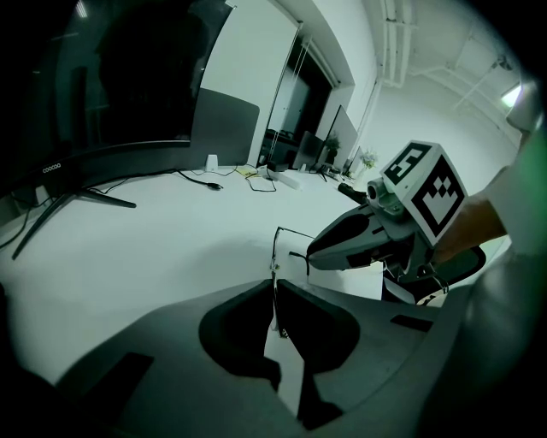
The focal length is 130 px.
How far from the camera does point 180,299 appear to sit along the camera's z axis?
0.116 meters

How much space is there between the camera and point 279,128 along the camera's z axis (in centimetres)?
115.9

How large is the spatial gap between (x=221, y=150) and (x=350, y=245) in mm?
471

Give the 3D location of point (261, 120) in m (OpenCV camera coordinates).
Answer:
(-0.081, -0.598, 0.673)

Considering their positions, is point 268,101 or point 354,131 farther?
point 354,131

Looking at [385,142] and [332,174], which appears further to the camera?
[385,142]

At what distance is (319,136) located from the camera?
133.1cm

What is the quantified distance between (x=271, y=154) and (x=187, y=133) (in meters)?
0.925

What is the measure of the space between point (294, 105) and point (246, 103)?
3.528ft

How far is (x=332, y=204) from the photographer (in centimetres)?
51.0

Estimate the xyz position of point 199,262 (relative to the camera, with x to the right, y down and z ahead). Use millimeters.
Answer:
(-106, 62, 163)

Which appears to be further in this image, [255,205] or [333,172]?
[333,172]

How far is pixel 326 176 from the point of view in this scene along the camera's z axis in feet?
3.497

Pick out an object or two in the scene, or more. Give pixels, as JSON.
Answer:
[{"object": "glasses", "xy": [275, 286]}]

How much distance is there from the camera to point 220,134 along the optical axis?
364mm

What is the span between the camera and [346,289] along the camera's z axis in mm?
192

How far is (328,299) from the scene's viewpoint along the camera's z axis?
6.7 centimetres

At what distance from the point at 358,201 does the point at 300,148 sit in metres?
0.474
